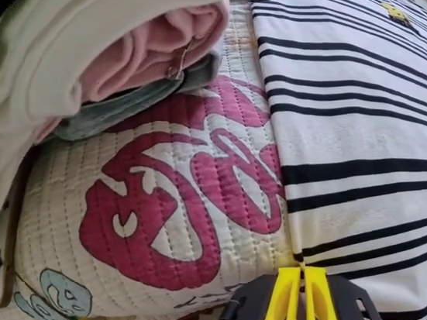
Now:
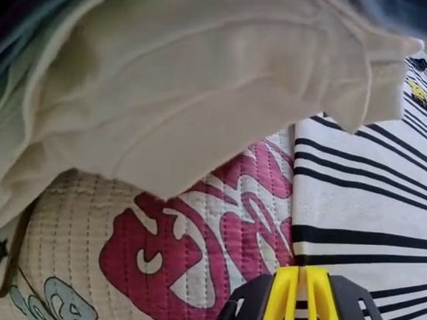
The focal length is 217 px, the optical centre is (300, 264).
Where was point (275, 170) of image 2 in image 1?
[244, 103]
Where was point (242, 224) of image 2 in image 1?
[215, 161]
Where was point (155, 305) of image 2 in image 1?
[141, 268]
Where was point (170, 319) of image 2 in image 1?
[160, 280]
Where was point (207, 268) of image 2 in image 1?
[185, 216]
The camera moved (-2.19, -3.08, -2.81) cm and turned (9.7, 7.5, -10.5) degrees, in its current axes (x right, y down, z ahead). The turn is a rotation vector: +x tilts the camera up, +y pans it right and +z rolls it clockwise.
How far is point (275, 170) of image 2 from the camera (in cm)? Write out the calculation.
Match in image 1: (244, 103)
Lens distortion: too large to triangulate
Depth ≈ 21.1 cm
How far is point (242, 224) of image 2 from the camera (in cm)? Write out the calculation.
Match in image 1: (215, 161)
Lens distortion: too large to triangulate
Depth ≈ 18.2 cm
